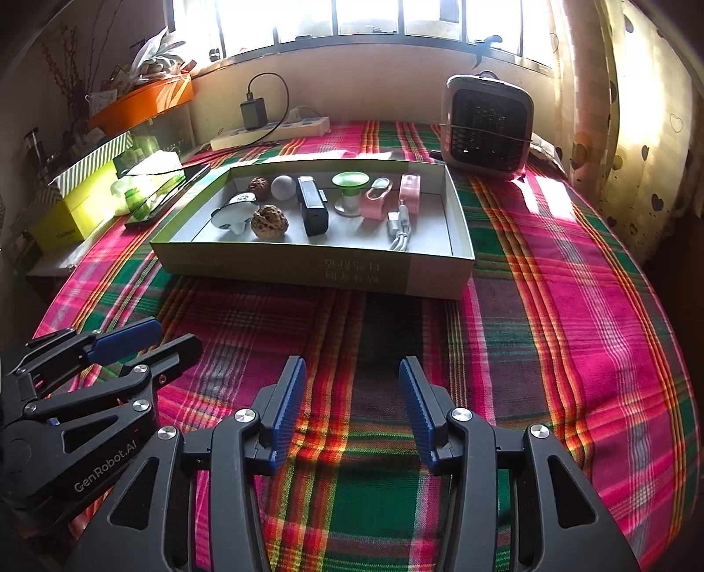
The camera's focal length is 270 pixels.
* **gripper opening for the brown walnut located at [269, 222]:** 29 mm
